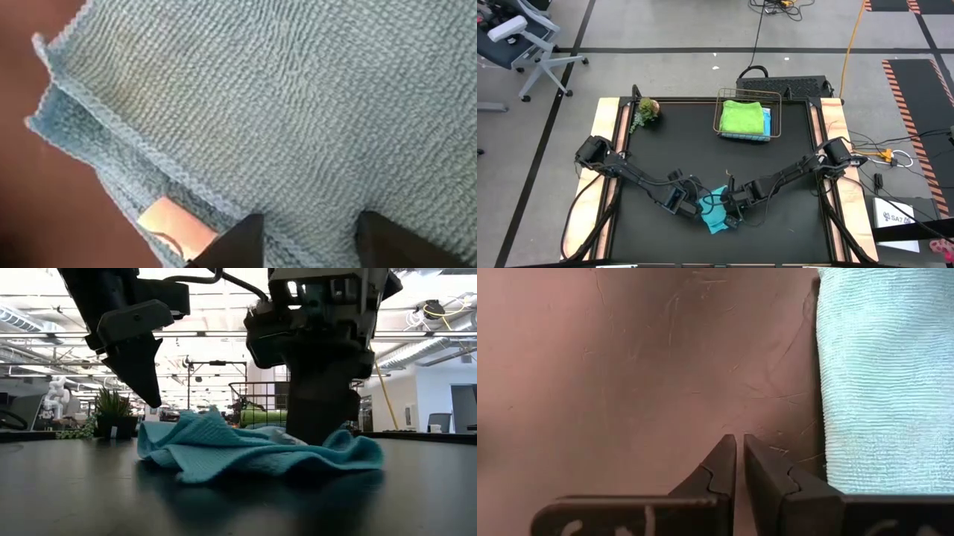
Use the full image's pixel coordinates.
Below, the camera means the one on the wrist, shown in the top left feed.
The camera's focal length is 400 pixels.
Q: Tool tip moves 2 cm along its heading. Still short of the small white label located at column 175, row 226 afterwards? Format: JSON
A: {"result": false}
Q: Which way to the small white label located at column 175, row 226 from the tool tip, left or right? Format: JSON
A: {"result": "left"}
